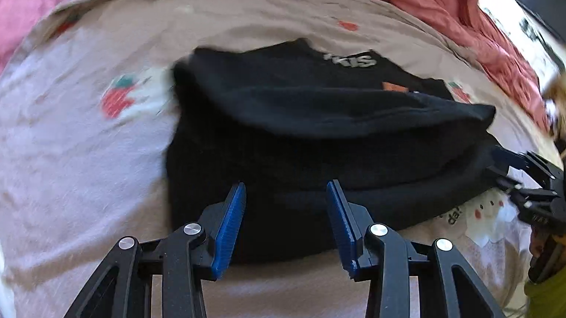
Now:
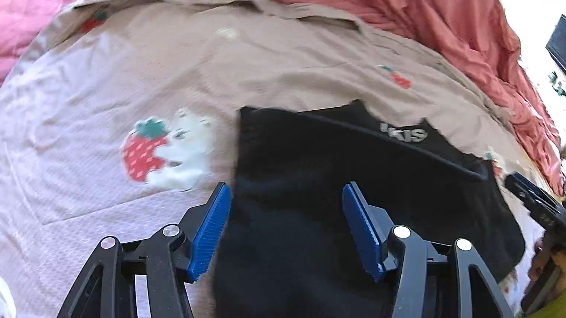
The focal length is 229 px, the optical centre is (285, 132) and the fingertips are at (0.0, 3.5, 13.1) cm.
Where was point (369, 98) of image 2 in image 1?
[313, 38]
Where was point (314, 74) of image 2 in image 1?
[260, 25]
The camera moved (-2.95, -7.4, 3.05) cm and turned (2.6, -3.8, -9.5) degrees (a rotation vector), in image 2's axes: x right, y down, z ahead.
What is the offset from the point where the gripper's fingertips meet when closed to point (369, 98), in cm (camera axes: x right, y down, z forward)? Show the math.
In image 1: (313, 38)
Lens distortion: too large to triangulate
Depth by eye ≈ 31.1 cm
Right of the camera ≈ 12.1 cm
Down from the camera ≈ -4.9 cm
From the fingertips = (right, down, depth) - fingertips = (12.1, -4.9, 31.1) - (0.0, 3.5, 13.1) = (12.1, -8.4, 18.0) cm
Between the fingers? no
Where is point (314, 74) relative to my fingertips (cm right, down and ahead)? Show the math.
In image 1: (260, 25)
Lens distortion: too large to triangulate
Depth by eye ≈ 29.8 cm
Right of the camera ≈ 3.9 cm
Down from the camera ≈ -7.8 cm
From the fingertips = (right, down, depth) - fingertips = (3.9, -7.8, 29.8) - (0.0, 3.5, 13.1) = (3.9, -11.3, 16.7) cm
Between the fingers? no
